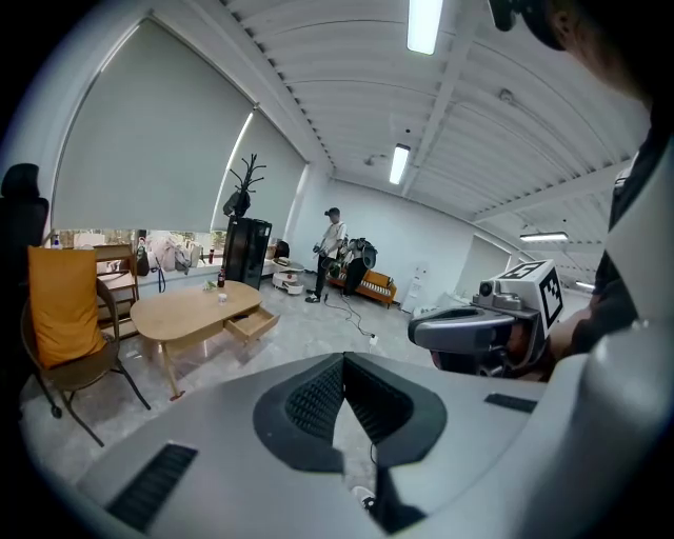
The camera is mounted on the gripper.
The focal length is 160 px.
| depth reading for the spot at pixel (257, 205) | 7.6 feet |
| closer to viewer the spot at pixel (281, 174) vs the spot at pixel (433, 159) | the spot at pixel (433, 159) |
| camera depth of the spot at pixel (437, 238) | 11.7 feet |
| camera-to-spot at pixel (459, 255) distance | 11.4 feet |
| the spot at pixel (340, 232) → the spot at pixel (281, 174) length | 5.0 feet |
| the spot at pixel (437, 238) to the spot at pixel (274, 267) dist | 12.6 feet |
